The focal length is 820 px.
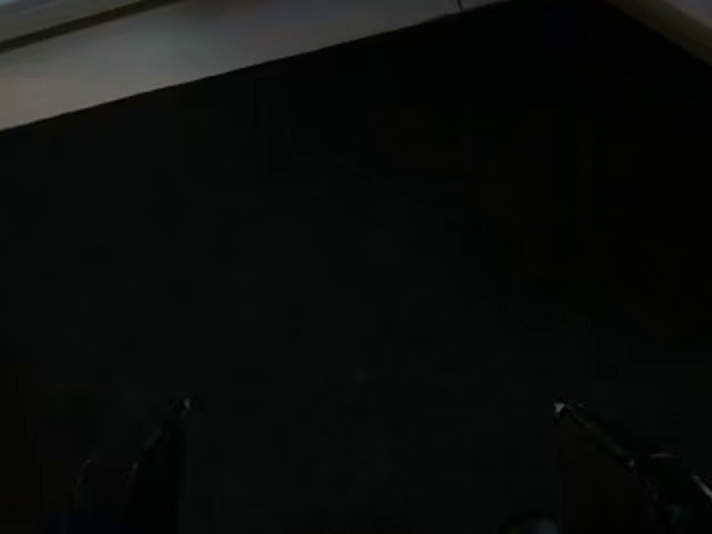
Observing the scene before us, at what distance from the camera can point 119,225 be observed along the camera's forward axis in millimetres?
539

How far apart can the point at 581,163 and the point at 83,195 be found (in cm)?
33.0

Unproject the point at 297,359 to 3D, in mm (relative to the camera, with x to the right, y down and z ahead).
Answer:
(-39, 61, 529)

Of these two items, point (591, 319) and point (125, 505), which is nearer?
point (125, 505)

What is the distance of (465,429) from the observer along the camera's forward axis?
524 mm

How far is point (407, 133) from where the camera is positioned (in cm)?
54.8

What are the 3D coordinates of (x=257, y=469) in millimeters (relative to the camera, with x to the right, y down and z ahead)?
(-64, 132, 519)

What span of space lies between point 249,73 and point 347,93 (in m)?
0.067

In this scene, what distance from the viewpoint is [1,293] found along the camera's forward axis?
531 mm

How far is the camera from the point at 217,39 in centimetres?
55.7

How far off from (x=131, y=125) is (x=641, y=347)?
1.198 feet

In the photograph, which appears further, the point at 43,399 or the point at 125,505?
the point at 43,399

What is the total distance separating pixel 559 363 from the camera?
20.83 inches

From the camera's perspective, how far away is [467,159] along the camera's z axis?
54.6cm

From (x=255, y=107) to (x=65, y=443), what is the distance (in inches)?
10.09

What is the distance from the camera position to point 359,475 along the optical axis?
0.519m

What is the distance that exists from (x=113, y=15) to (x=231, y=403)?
0.903ft

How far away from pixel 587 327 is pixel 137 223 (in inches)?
11.91

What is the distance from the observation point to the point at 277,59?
1.821ft

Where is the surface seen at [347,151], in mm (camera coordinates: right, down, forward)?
(-7, -76, 547)
